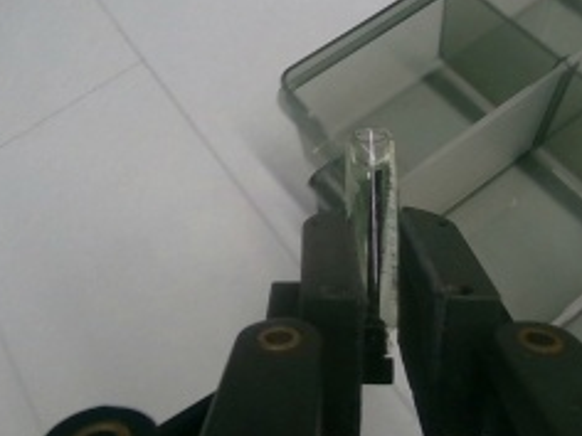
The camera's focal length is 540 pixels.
Question: how far away is the spot at (474, 245) from the camera in this shot
Answer in cm.
Answer: approximately 16.4cm

Question: For the log: distance between the spot at (361, 35) and the spot at (35, 156), in cm?
Answer: approximately 13.2cm

Question: From the camera, how far is the spot at (499, 304), in cm?
Answer: approximately 7.2cm

